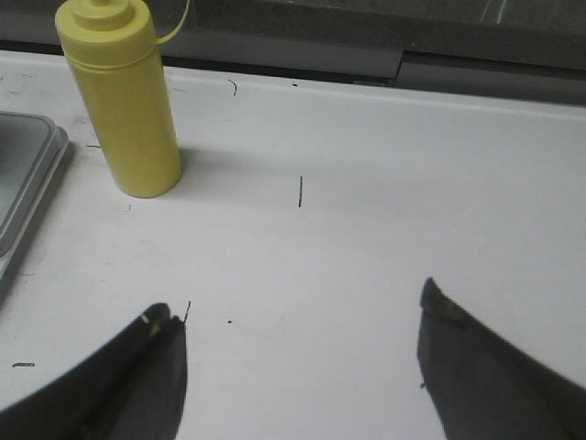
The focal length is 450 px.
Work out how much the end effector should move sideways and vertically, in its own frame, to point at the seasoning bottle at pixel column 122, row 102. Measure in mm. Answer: 123 mm to the left / 30 mm up.
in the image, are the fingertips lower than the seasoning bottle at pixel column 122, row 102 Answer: Yes.
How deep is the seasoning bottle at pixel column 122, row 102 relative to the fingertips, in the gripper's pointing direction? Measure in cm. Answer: 22.5 cm.
